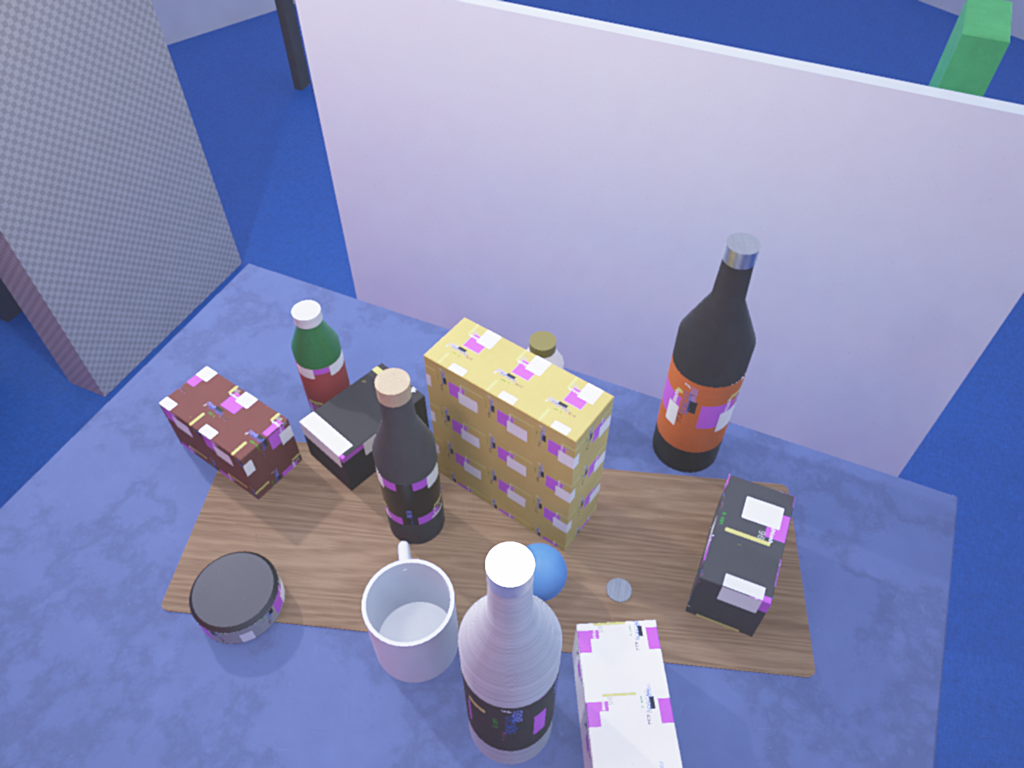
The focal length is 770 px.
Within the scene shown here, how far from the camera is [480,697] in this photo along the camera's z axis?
1.873 feet

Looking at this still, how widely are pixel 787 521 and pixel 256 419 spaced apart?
0.56m

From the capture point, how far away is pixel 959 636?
5.189ft

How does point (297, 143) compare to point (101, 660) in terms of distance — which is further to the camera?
point (297, 143)

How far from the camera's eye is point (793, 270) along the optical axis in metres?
1.02

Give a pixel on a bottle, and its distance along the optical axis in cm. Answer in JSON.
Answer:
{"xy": [510, 660], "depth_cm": 52.8}

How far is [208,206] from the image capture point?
2115 millimetres

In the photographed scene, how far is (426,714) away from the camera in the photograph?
71.0 cm

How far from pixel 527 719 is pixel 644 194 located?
69.4 cm

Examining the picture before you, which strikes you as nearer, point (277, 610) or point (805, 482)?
point (277, 610)

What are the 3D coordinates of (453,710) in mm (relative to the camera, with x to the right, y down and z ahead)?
(-54, 300, 712)

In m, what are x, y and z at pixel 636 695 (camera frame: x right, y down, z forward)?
(0.105, 0.262, 0.652)

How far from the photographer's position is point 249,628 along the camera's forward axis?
0.73 metres

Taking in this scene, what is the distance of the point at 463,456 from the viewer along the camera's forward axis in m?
0.81

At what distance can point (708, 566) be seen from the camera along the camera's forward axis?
0.72m

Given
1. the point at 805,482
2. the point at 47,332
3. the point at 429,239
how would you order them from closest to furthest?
the point at 805,482
the point at 429,239
the point at 47,332

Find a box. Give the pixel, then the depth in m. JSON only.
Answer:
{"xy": [232, 431], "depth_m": 0.821}

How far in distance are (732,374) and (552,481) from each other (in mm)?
205

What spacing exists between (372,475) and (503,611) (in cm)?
41.2
